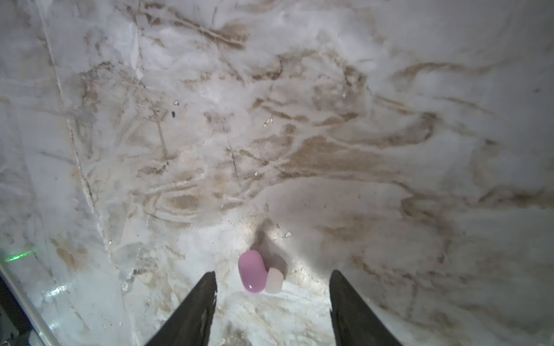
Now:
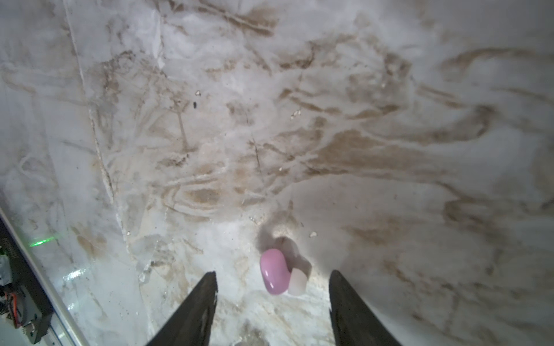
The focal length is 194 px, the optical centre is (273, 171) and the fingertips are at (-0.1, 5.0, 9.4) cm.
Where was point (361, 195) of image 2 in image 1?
[329, 195]
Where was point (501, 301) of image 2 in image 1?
[452, 286]
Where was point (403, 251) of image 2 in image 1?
[368, 246]
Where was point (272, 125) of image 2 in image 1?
[247, 133]
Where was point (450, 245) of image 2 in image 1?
[408, 238]
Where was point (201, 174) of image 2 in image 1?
[181, 181]
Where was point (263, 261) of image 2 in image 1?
[242, 263]
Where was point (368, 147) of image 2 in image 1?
[333, 151]
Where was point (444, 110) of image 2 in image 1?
[396, 117]
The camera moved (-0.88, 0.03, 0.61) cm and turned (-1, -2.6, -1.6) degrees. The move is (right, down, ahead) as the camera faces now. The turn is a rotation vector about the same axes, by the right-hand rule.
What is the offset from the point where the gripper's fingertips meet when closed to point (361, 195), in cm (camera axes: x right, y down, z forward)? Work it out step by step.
Match in image 1: (329, 195)
Lens distortion: small
Without the rotation = (329, 195) rotated by (1, 2.6, 1.6) degrees = (338, 194)
Disparity in x = 338 - 361 = -23 px
Pixels from centre = 338 - 273 = 65 px
Depth = (focal length · move right - pixels from centre · move ahead) / disparity = (194 · (-0.88) - 65 · 0.61) / (-23) = (-170.72 - 39.65) / (-23) = -210.37 / (-23) = 9.1 cm
Right of the camera = (x - centre x) · depth / focal length = (361 - 273) · 9.1 / 194 = 4.1 cm
Down from the camera = (y - centre y) · depth / focal length = (195 - 171) · 9.1 / 194 = 1.1 cm
Offset = (right, down, depth) - fingertips = (4.1, 1.1, 9.1) - (-0.1, 5.0, 9.4) = (4.2, -3.9, -0.3) cm
Is that point where the fingertips would close? no
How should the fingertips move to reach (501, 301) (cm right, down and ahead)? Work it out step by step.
Match in image 1: (452, 286)
Lens distortion: small
Without the rotation = (452, 286) rotated by (1, 2.6, 1.6) degrees = (464, 292)
Disparity in x = 464 - 501 = -37 px
Pixels from centre = 464 - 273 = 191 px
Depth = (focal length · move right - pixels from centre · move ahead) / disparity = (194 · (-0.88) - 191 · 0.61) / (-37) = (-170.72 - 116.51) / (-37) = -287.23 / (-37) = 7.8 cm
Right of the camera ≈ 9.2 cm
Down from the camera ≈ 4.9 cm
Offset = (right, down, depth) - fingertips = (9.2, 4.9, 7.8) - (-0.1, 5.0, 9.4) = (9.3, -0.1, -1.6) cm
Is that point where the fingertips would close? no
